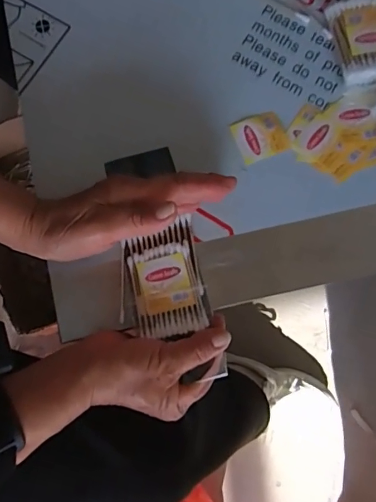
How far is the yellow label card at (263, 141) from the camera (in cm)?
39.4
